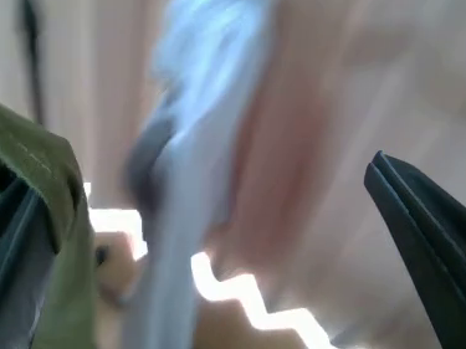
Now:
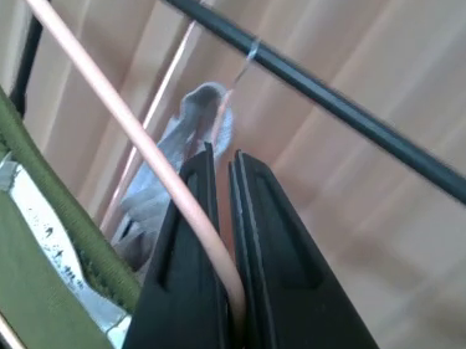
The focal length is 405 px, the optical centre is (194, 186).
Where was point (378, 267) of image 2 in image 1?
out of view
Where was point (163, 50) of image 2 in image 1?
out of view
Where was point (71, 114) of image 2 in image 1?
[103, 30]
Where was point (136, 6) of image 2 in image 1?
out of view
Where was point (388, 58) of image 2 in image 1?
out of view
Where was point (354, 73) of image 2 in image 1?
out of view
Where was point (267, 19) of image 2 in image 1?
out of view
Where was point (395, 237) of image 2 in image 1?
out of view
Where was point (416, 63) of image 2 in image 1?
out of view
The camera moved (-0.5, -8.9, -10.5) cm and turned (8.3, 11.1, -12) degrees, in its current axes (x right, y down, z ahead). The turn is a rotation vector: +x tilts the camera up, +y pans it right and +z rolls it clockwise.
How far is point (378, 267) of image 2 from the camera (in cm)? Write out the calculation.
In image 1: out of view, so can't triangulate
Depth by eye ≈ 76.4 cm
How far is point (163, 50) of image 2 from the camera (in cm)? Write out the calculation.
In image 1: out of view, so can't triangulate
Depth by eye ≈ 75.6 cm
